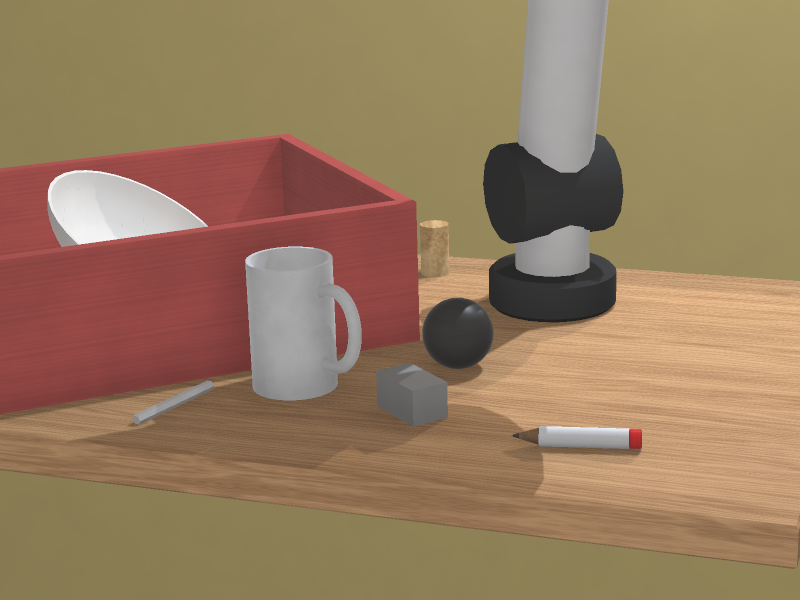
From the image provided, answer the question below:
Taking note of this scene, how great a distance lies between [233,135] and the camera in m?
1.992

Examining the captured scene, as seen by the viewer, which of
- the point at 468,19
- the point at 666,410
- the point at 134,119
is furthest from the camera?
the point at 134,119

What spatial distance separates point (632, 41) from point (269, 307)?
69.8cm

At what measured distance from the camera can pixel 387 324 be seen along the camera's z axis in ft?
4.561

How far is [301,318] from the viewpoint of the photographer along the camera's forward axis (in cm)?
126.6

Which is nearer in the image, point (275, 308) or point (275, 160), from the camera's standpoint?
point (275, 308)

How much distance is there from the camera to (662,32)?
5.863 ft

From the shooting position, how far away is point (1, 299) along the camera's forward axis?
1.251 meters

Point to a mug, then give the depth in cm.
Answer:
(297, 323), 126.6 cm

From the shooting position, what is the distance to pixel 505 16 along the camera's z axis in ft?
6.032

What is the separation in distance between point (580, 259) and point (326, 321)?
0.279 meters

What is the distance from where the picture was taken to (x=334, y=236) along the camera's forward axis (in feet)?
4.424

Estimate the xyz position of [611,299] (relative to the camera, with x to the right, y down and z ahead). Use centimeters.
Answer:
(18.4, 0.0, 146.2)

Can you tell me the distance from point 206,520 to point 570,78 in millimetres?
999

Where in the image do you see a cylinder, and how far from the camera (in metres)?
(434,248), 1.567 metres

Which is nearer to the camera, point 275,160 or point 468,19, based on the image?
point 275,160

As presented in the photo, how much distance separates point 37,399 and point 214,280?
0.536 feet

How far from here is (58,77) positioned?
2.046 metres

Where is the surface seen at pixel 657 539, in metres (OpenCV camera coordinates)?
(0.166, 0.155, 1.086)
